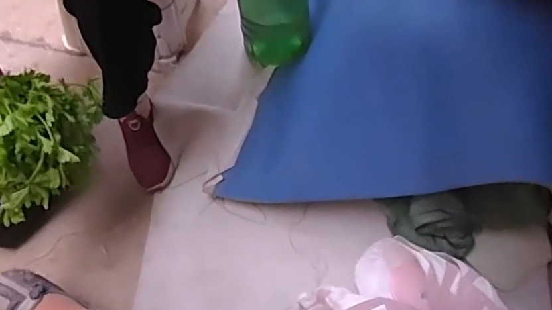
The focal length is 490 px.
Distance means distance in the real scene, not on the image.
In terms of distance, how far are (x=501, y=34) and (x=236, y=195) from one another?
56.1 centimetres

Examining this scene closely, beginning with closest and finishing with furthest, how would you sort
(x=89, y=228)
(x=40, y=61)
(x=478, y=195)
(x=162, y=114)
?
(x=478, y=195) → (x=89, y=228) → (x=162, y=114) → (x=40, y=61)

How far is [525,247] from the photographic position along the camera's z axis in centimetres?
94.1

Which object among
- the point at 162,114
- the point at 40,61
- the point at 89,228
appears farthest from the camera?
the point at 40,61

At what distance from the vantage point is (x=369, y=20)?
0.979 m

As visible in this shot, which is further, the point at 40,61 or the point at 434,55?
the point at 40,61

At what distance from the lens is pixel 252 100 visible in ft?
3.622

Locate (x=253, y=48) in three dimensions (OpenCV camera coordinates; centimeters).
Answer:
(-5.4, -25.1, 119.5)

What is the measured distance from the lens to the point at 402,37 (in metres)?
0.930

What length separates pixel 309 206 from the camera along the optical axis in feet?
3.266

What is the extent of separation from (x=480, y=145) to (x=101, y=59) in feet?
2.144

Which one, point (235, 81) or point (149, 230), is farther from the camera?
point (235, 81)

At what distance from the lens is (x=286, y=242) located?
95.0 centimetres

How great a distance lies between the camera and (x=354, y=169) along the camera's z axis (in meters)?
0.961

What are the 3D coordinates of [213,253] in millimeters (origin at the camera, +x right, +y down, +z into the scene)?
(-117, 186, 903)

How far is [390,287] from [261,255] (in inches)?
9.61

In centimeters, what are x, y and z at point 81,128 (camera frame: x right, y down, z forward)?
(-31.2, -4.2, 78.5)

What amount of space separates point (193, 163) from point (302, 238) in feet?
0.901

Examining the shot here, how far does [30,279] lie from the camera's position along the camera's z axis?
2.544 feet

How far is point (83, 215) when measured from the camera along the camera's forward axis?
955 millimetres

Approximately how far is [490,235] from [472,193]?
0.414ft

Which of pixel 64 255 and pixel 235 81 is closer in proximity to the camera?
pixel 64 255

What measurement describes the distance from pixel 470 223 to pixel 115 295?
67.9 centimetres
